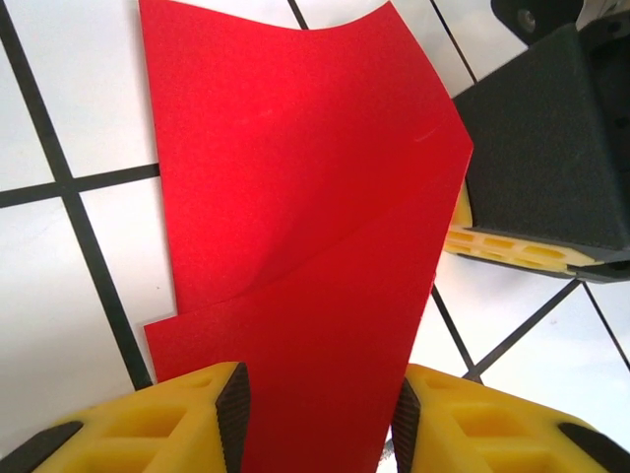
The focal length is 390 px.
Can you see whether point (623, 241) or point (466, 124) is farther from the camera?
point (466, 124)

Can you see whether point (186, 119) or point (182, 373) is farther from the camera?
point (186, 119)

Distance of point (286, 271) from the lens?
0.115 meters

